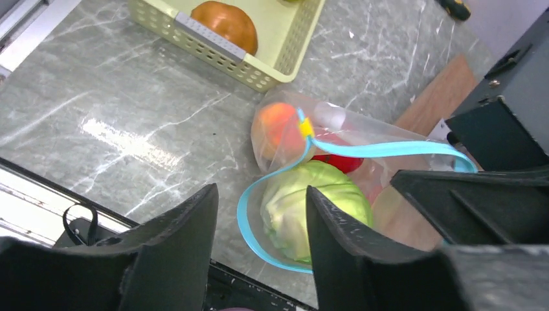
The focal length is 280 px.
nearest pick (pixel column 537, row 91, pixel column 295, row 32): Pixel column 537, row 91.
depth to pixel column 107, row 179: 315 mm.
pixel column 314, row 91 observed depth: 448 mm.
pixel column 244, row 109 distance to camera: 395 mm.
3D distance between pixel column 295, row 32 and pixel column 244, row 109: 134 mm.
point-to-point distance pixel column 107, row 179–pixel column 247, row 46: 231 mm.
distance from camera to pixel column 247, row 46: 354 mm.
